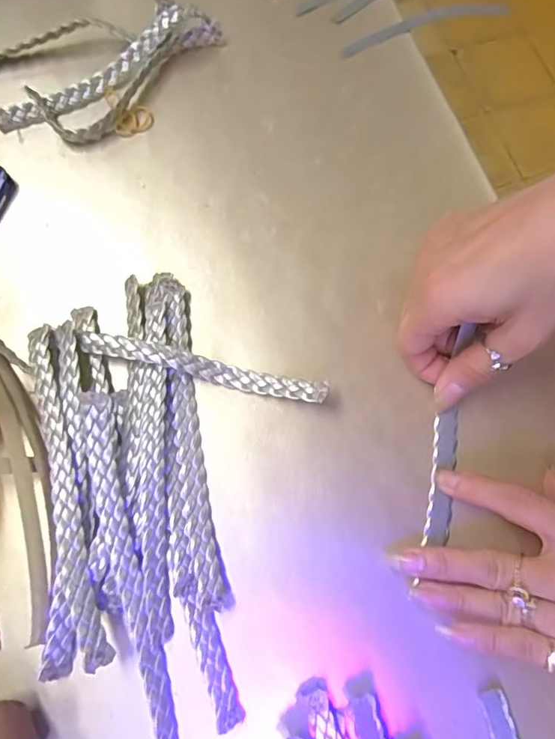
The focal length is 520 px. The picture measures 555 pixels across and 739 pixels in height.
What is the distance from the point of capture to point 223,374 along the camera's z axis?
0.29 meters

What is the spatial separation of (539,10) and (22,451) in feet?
5.07

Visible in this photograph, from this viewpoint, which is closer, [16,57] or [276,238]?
[276,238]

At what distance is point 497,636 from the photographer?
238 millimetres

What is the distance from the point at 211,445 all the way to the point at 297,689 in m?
0.13

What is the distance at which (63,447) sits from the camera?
0.27 m

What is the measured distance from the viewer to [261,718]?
0.25 m

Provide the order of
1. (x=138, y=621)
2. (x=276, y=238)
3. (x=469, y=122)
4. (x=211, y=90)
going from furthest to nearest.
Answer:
(x=469, y=122)
(x=211, y=90)
(x=276, y=238)
(x=138, y=621)

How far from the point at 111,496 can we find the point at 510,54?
1439 mm

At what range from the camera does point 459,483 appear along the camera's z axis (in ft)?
0.87

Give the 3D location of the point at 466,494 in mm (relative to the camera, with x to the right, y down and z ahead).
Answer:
(97, 64, 263)

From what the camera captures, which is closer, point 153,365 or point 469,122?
point 153,365

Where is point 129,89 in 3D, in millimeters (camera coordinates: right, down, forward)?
(-96, -182, 336)

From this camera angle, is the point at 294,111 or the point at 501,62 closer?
the point at 294,111

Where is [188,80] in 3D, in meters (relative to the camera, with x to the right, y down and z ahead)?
(-0.060, -0.197, 0.351)

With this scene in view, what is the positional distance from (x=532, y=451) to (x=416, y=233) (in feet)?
0.47

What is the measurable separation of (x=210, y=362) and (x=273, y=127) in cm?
16.6

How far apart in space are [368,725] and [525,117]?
135.3cm

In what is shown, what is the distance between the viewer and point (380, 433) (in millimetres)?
285

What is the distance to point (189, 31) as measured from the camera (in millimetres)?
348

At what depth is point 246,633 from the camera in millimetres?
260

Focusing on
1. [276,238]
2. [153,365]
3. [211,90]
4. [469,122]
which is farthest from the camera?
[469,122]

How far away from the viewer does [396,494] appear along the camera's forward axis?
278 mm
